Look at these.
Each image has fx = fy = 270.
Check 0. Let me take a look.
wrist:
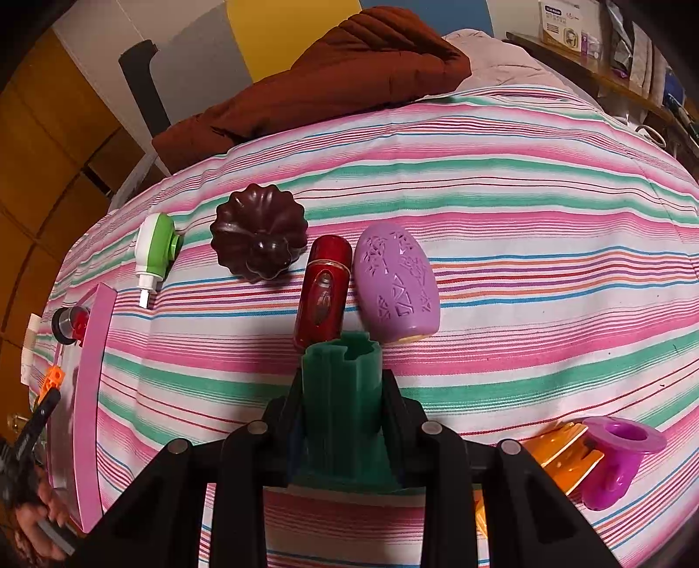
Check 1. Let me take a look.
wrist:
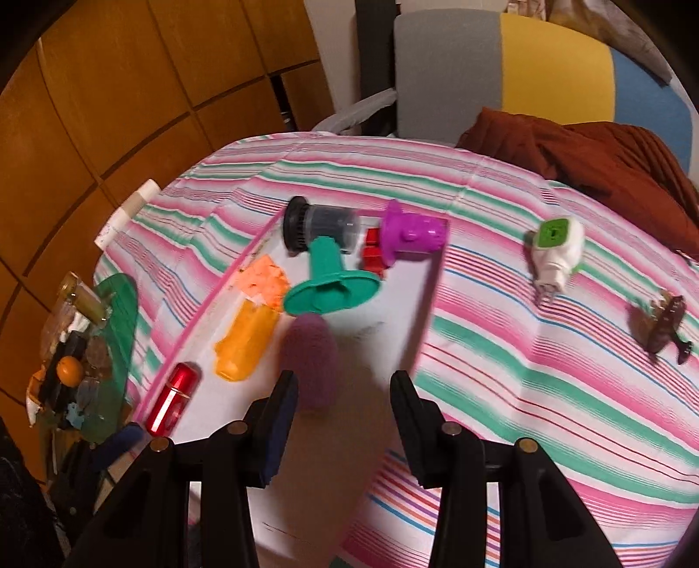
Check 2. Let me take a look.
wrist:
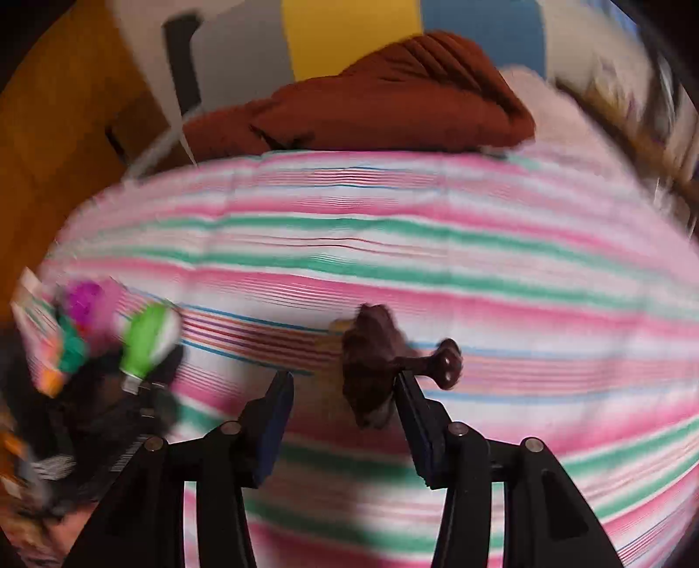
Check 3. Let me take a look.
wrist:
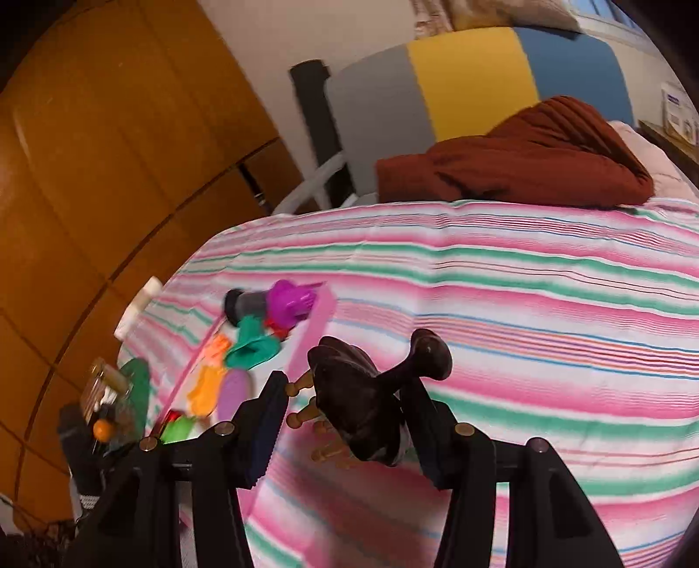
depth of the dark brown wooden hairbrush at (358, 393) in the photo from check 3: 95 mm
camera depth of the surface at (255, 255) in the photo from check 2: 222 mm
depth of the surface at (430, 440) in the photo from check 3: 73 mm
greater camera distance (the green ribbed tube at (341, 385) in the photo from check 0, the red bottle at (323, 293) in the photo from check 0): The red bottle
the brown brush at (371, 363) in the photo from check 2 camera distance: 133 mm
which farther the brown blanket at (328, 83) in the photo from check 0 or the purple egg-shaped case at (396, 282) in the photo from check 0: The brown blanket
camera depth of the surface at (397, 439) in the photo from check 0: 75 mm
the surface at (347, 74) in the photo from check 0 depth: 218 mm
